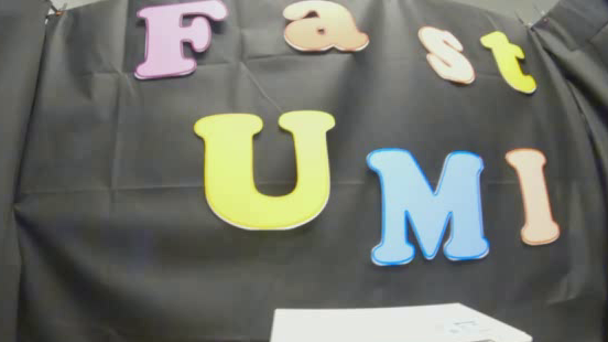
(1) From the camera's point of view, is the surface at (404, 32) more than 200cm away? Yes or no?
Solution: No.
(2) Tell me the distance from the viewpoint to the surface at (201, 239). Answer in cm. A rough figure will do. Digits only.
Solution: 78
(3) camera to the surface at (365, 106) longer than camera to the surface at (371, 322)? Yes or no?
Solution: Yes.
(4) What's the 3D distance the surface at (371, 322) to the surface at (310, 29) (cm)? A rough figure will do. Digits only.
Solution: 93
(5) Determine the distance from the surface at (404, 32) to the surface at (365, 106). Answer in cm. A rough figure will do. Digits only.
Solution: 41
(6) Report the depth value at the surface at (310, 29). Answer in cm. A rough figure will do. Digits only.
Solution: 105
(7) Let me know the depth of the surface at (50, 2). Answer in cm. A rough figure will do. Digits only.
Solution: 94
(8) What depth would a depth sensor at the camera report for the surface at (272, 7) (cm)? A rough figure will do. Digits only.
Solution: 108
